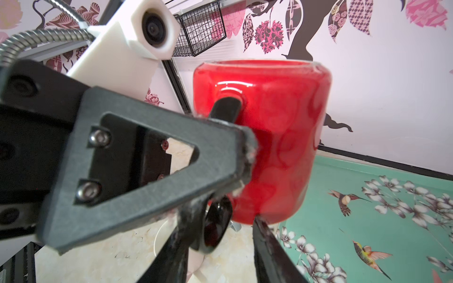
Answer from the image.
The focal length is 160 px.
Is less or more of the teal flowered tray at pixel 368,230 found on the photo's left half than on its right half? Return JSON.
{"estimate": "less"}
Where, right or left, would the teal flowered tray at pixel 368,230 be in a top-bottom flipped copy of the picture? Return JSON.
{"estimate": "right"}
